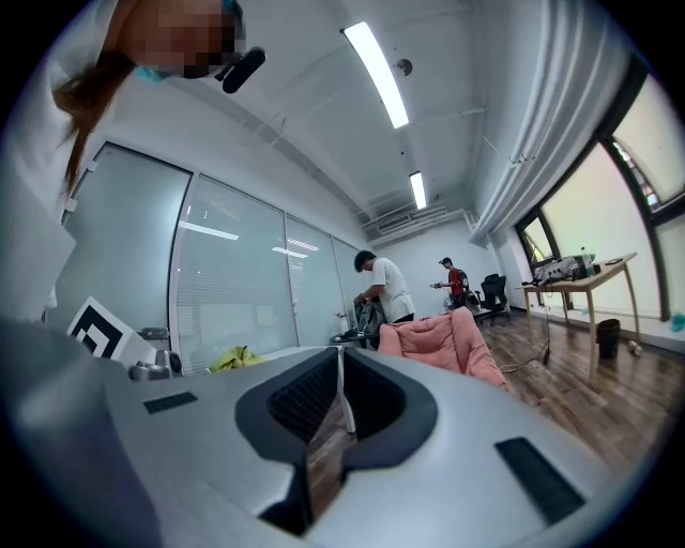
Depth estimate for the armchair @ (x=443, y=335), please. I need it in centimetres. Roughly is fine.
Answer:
90 centimetres
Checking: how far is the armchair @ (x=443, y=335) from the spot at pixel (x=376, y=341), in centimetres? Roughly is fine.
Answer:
87 centimetres
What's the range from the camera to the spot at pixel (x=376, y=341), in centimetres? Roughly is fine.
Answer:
164 centimetres
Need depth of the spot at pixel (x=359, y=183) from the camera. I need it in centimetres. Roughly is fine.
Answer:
309 centimetres
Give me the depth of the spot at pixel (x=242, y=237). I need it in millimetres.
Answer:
1388 millimetres
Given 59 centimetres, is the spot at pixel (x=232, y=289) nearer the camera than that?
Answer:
no
